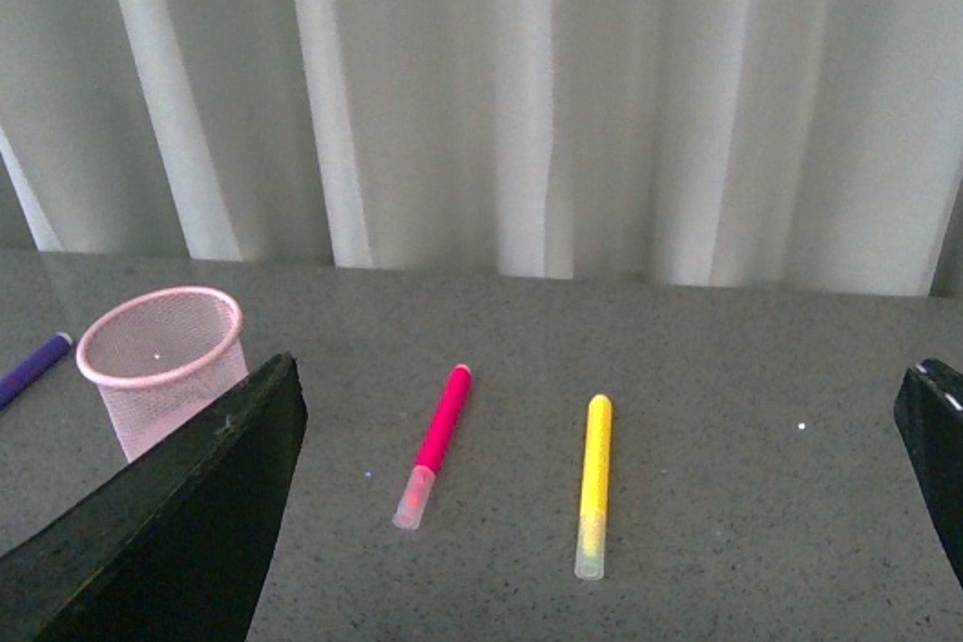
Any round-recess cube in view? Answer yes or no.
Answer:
No
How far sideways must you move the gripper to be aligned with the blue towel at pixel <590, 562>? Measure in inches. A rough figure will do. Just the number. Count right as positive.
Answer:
Can't see any blue towel
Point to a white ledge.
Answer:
Not in this picture
